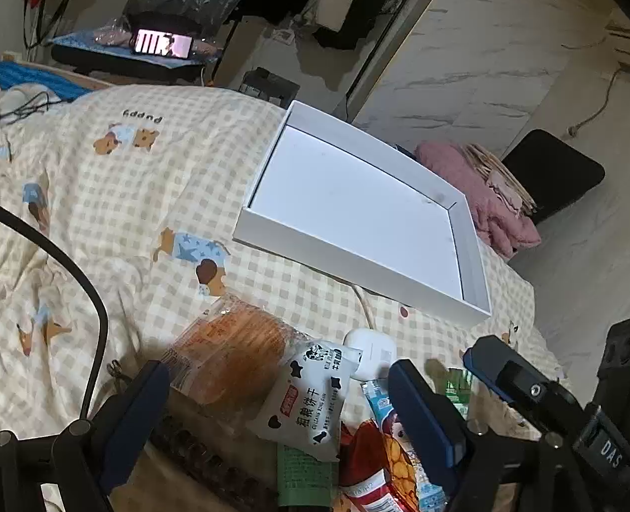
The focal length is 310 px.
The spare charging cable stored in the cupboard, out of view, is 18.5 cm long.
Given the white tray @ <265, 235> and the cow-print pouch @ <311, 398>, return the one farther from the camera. the white tray
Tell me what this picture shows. A view past a black gripper of an empty white box and a group of packaged items on a checked, dog-patterned bedspread.
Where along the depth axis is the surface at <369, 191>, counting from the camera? 35.3 centimeters
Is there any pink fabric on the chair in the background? Yes, there is.
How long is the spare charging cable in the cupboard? 18.5 cm
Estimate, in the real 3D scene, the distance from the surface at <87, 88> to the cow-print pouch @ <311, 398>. 75.4 centimeters
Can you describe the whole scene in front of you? An open, empty white box sits on a checked bedspread decorated with cartoon dogs. Closer to my gripper are several packaged items, including a clear plastic-wrapped orange-brown item, a white pouch with black markings and some colourful packets. In the background there is a lit screen on a small surface, a dark chair with pink fabric on it, and a pale marbled surface.
